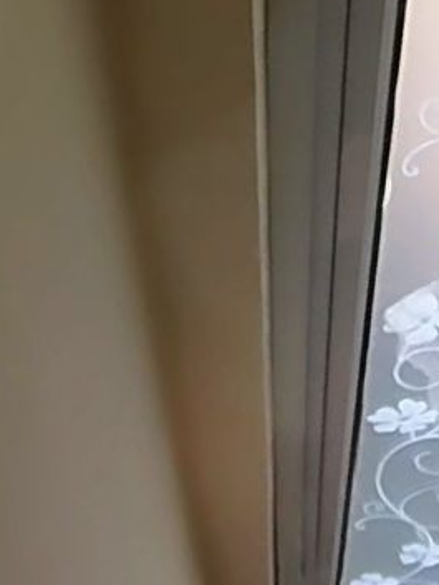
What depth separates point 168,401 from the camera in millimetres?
832

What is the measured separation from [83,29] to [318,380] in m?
0.519

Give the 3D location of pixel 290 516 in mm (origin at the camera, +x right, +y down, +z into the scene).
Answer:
(90, 282, 1205)

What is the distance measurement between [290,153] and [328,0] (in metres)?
0.121

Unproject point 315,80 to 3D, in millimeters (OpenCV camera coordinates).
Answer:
(65, -143, 651)

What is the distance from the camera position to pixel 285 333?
0.875 metres

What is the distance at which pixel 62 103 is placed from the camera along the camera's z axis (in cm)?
52.3

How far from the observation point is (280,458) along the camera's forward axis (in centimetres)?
104.1

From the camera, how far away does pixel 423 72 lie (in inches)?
26.79

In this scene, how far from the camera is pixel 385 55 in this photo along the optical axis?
662 millimetres

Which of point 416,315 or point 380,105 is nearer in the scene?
point 380,105

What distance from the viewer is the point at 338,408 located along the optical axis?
39.46 inches

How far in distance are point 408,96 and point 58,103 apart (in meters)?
0.286

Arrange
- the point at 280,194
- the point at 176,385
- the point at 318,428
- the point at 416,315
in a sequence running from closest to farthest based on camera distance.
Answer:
the point at 280,194
the point at 176,385
the point at 416,315
the point at 318,428

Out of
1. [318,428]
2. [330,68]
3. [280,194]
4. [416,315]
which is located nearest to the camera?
[330,68]

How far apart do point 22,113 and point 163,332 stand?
0.302m

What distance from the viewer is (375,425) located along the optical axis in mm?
1055

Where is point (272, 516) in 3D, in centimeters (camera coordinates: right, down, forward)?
(6.4, 26.9, 115.0)

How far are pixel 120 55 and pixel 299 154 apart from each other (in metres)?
0.181

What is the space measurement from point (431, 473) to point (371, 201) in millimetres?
495

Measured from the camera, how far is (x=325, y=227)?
773 millimetres

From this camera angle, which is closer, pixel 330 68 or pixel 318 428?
pixel 330 68

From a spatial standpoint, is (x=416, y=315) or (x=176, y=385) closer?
(x=176, y=385)
